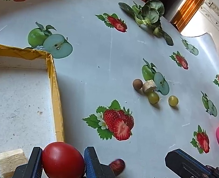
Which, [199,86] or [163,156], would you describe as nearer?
[163,156]

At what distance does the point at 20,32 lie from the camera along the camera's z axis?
282 millimetres

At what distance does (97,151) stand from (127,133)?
0.220ft

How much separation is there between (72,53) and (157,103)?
0.209 m

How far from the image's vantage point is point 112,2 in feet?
1.515

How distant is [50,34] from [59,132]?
0.708 feet

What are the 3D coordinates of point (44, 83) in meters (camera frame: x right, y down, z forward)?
(-0.101, -0.010, 0.247)

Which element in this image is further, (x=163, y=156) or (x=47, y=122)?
(x=163, y=156)

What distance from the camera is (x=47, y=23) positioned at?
1.036ft

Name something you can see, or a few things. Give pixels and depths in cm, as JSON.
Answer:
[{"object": "pale cube", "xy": [10, 162], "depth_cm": 13.5}, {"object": "yellow-rimmed tray", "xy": [53, 83], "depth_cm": 21.9}]

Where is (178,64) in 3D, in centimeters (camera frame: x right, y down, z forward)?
(22.4, -7.9, 49.5)

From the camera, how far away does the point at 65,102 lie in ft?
0.821

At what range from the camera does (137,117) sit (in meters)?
0.305

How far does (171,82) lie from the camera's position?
16.97 inches

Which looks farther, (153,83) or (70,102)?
(153,83)

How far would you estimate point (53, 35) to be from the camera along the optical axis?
12.26 inches

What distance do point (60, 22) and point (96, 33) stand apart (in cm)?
8.2

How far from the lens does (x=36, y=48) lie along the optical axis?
0.929ft
